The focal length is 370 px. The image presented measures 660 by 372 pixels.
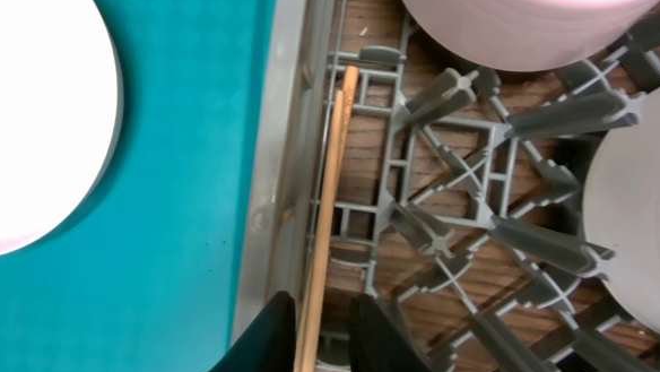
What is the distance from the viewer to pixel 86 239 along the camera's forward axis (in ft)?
0.713

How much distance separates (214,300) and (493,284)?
0.162 meters

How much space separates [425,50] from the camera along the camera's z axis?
0.664 feet

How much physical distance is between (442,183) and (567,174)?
0.060 meters

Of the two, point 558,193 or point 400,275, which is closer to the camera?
point 558,193

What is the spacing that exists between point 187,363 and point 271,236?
154 mm

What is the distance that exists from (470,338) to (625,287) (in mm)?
87

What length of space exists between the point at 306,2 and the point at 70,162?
18.4 cm

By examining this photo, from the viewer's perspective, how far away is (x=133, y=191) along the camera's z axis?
0.215 meters

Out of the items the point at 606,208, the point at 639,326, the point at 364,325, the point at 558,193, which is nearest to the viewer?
the point at 364,325

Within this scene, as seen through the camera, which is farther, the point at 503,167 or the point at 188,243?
the point at 188,243

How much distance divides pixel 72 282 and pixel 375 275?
184 millimetres

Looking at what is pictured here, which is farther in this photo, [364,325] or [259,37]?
[259,37]

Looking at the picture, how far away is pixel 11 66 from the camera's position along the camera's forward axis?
0.212m

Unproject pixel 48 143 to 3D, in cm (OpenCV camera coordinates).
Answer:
(-16.9, -2.6, 21.3)

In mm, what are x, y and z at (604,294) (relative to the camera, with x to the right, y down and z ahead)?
(151, 60, 205)

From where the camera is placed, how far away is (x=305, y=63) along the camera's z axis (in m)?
0.123

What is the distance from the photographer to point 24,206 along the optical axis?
214 millimetres

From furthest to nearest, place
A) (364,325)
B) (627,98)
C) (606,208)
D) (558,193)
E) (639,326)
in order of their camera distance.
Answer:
(639,326)
(558,193)
(606,208)
(627,98)
(364,325)

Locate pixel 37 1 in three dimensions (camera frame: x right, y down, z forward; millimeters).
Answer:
(-173, -109, 208)

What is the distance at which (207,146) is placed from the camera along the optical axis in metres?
0.212

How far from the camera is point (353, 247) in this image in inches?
7.97

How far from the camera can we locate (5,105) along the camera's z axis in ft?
0.698
